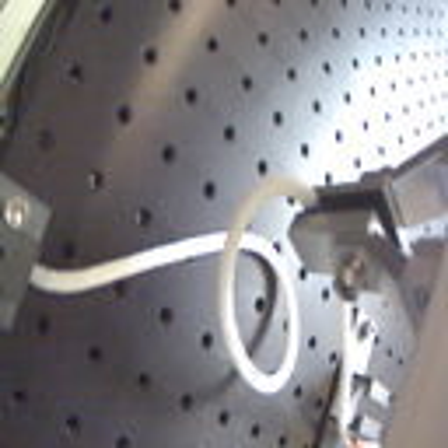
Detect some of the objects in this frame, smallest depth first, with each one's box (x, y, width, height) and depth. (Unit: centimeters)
metal screw: [4, 196, 28, 35]; 12.1 cm
gray metal bracket: [0, 172, 49, 157]; 12.2 cm

